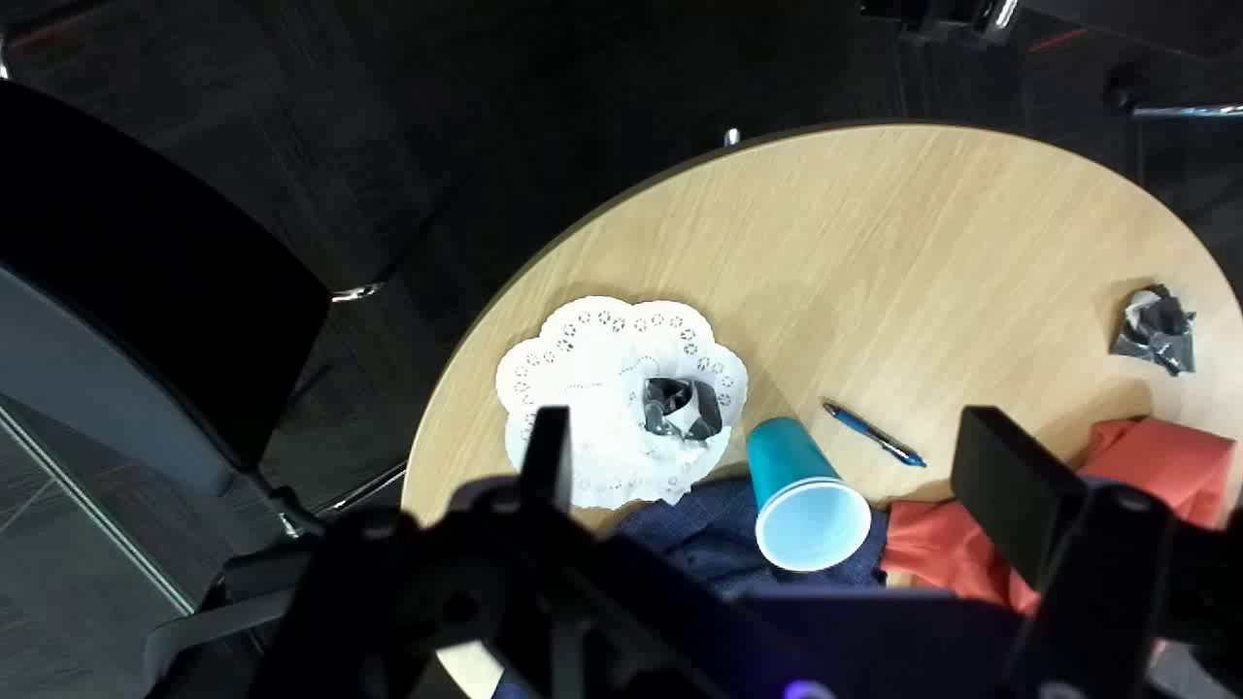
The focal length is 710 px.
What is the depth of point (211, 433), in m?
0.606
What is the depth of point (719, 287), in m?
0.620
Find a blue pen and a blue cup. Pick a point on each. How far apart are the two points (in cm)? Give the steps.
Blue pen: pixel (848, 418), depth ≈ 69.4 cm
Blue cup: pixel (813, 522), depth ≈ 65.4 cm
Difference across the image ≈ 10.2 cm
Depth difference = 69.4 - 65.4 = 4.0 cm
Total distance = sqrt(difference across the image^2 + depth difference^2) = sqrt(10.2^2 + 4.0^2) = 11.0 cm
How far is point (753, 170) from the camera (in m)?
0.572
